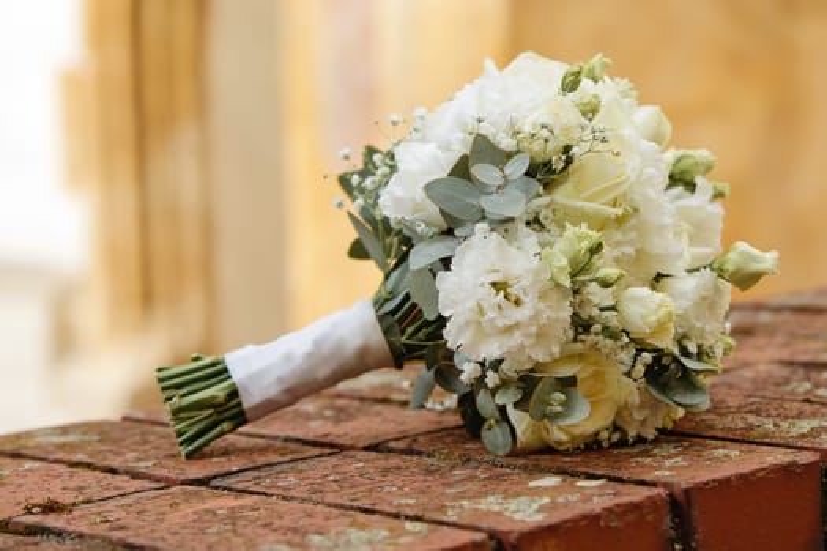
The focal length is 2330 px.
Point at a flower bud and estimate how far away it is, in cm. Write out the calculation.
Position in the image: (745, 265)
Edge pixels: (712, 268), (777, 262)
Span in pixels = sqrt((777 - 712)**2 + (268 - 262)**2) = 65 px
Actual span ~ 3.7 cm
Depth = focal length * actual span / span in pixels = 2330 * 3.7 / 65 = 132.6 cm
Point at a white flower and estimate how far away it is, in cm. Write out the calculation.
Position in the image: (503, 299)
Edge pixels: (463, 243), (545, 359)
Span in pixels = sqrt((545 - 463)**2 + (359 - 243)**2) = 142 px
Actual span ~ 7.6 cm
Depth = focal length * actual span / span in pixels = 2330 * 7.6 / 142 = 124.7 cm
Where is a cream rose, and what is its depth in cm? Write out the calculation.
Position in the image: (591, 388)
Edge pixels: (522, 451), (616, 362)
Span in pixels = sqrt((616 - 522)**2 + (451 - 362)**2) = 129 px
Actual span ~ 7.1 cm
Depth = focal length * actual span / span in pixels = 2330 * 7.1 / 129 = 128.2 cm
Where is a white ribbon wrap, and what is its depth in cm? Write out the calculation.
Position in the image: (307, 359)
Edge pixels: (238, 389), (380, 329)
Span in pixels = sqrt((380 - 238)**2 + (389 - 329)**2) = 154 px
Actual span ~ 9.0 cm
Depth = focal length * actual span / span in pixels = 2330 * 9.0 / 154 = 136.2 cm
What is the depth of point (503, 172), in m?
1.274
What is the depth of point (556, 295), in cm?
124.3
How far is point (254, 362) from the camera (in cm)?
135.8
